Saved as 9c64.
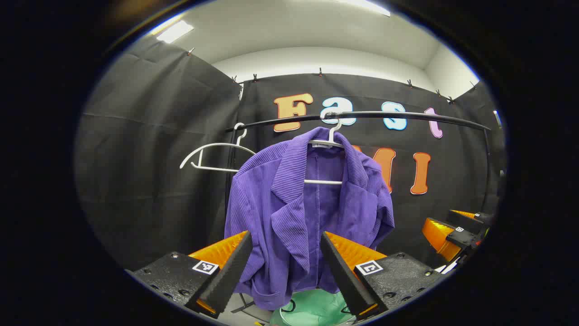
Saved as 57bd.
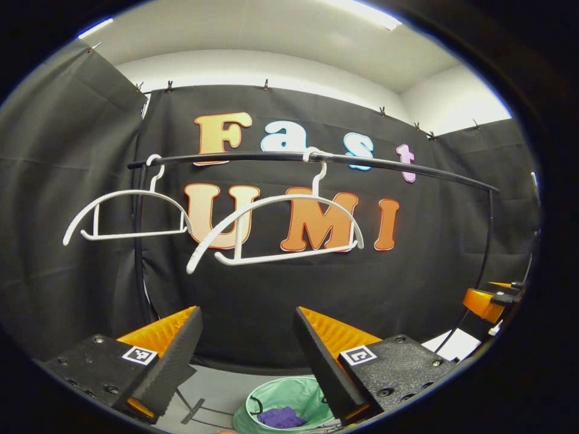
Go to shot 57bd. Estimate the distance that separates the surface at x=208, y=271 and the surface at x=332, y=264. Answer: 46.8 centimeters
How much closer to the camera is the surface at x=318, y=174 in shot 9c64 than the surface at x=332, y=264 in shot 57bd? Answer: 37.7 centimeters
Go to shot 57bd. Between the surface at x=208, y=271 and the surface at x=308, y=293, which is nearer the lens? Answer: the surface at x=208, y=271
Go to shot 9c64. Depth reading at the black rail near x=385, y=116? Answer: 26.4 centimeters
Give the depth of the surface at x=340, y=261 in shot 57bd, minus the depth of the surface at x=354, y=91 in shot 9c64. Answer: -11.9 centimeters
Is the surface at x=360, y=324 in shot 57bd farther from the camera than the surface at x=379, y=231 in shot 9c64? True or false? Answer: true
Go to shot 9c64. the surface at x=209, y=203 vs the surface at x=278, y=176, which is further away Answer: the surface at x=209, y=203
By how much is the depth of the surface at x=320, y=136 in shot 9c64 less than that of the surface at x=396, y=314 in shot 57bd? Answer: 52.3 centimeters
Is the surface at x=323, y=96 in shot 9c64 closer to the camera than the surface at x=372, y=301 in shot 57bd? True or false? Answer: false
